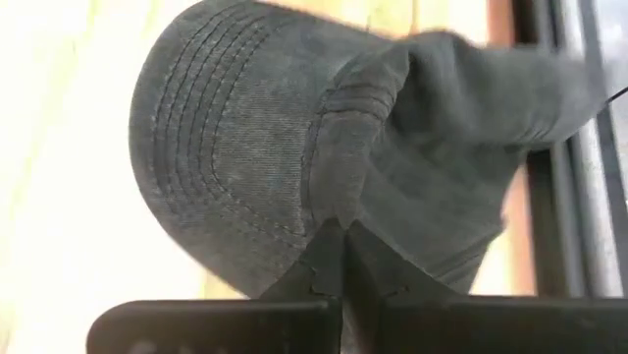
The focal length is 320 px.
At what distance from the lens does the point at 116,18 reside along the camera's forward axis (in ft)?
0.571

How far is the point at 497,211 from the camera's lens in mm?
163

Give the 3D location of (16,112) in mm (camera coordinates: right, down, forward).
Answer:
(-148, -33, 158)

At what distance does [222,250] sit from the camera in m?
0.136

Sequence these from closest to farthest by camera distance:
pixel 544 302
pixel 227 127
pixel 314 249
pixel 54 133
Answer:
1. pixel 544 302
2. pixel 314 249
3. pixel 227 127
4. pixel 54 133

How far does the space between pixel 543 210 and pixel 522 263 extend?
1.16 inches

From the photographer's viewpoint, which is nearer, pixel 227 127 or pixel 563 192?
pixel 227 127

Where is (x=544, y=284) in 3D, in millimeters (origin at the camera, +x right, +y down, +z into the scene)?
(120, 54, 162)

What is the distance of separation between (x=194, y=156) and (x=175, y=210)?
26 mm

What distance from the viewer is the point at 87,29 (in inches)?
6.73

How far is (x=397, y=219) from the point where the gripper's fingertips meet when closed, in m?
0.041

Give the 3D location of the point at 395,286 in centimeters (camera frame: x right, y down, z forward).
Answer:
(1.7, 2.1, 6.2)

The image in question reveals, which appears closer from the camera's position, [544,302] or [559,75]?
[544,302]

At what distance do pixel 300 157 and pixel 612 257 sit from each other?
0.523ft

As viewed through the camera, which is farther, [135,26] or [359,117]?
[135,26]

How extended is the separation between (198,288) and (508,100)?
17.3cm

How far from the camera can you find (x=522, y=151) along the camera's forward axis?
0.552ft

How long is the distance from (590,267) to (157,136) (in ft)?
0.687

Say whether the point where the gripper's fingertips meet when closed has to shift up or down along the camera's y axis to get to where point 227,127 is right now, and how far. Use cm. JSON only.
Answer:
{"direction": "up", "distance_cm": 4.0}

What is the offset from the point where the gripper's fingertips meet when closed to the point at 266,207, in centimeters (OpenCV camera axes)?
(-2.9, -0.7, 1.7)

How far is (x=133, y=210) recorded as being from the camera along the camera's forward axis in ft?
0.509

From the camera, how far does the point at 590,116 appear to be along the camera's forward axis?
0.166m

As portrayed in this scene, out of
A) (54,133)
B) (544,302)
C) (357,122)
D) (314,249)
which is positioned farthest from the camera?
(54,133)

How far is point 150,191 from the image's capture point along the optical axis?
14.0 cm

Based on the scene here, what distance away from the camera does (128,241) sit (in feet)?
0.499

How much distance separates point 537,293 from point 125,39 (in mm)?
257

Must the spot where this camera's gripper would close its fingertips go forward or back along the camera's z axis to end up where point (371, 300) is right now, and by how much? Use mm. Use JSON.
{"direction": "back", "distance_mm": 42}
